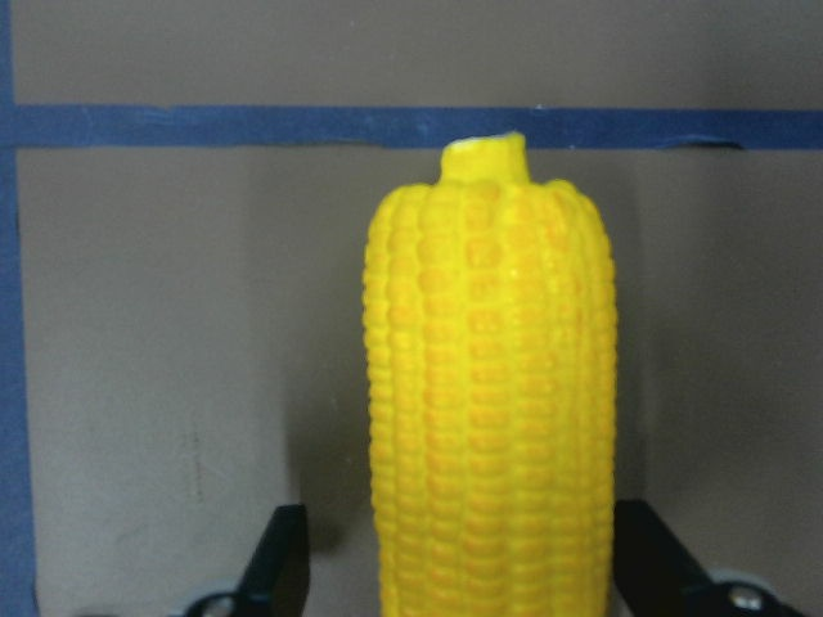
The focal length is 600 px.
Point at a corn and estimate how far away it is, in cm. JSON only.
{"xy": [490, 315], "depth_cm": 10.7}
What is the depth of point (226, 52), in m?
0.141
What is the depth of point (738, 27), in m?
0.148
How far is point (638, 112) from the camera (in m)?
0.148
